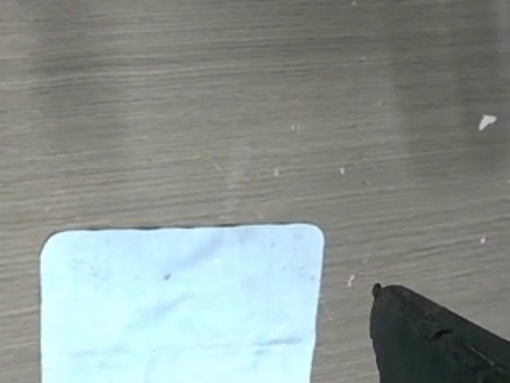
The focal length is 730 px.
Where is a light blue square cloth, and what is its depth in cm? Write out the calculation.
Pixel: (177, 305)
Edge pixels: (41, 362), (310, 358)
Size in the image = sqrt((310 - 41)^2 + (362 - 358)^2) = 269 px
True size: about 13.7 cm
Distance from the camera = focal length * true size / size in the image = 730 * 13.7 / 269 = 37.2 cm
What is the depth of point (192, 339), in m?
0.356
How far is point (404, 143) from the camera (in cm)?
36.1
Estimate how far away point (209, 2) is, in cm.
32.0
